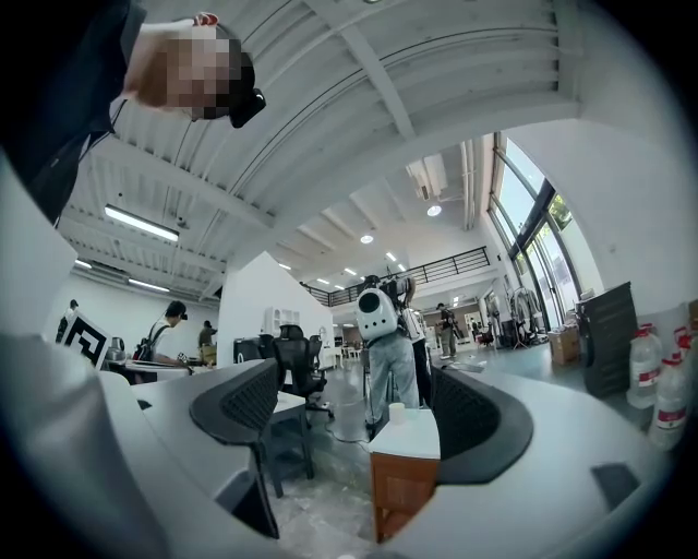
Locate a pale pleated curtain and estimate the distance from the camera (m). not found
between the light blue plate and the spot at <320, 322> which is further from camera not in the image
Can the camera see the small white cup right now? yes
